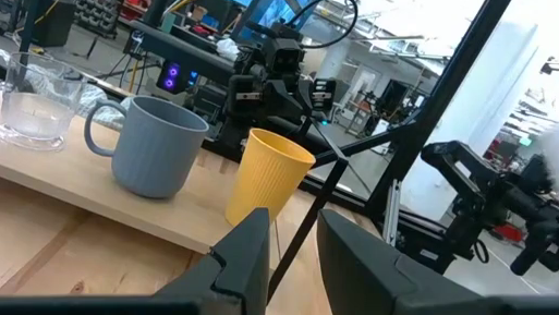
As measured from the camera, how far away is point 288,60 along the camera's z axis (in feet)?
1.909

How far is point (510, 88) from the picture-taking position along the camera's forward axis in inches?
142.55

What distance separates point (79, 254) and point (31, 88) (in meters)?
0.182

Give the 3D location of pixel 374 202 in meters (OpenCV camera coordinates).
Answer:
(0.212, 0.101, 0.805)

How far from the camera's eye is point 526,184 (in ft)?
2.612

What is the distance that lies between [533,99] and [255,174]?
4.984m

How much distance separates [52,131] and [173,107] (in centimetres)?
13.3

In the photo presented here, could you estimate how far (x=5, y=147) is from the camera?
34.3 cm

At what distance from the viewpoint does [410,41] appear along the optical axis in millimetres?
4750

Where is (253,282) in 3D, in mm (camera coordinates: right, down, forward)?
(-5, 22, 63)

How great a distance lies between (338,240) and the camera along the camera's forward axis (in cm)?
8.3

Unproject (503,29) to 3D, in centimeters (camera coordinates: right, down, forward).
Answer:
(223.5, -127.3, 361.6)

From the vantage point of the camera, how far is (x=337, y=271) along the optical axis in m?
0.083

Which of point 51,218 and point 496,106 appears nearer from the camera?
point 51,218

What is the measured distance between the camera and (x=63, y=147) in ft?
1.287

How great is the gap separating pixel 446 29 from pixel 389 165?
4600 millimetres

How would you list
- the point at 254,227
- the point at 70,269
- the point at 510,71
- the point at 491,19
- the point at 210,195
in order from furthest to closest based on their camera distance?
the point at 510,71 → the point at 491,19 → the point at 210,195 → the point at 70,269 → the point at 254,227

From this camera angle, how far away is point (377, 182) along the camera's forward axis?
0.839 metres

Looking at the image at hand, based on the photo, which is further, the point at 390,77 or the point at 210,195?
the point at 390,77

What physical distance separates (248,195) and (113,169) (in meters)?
0.149

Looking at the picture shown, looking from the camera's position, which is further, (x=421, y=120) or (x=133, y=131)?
(x=421, y=120)

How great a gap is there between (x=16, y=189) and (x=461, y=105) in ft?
13.706

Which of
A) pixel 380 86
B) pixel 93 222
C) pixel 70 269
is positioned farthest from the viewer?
pixel 380 86
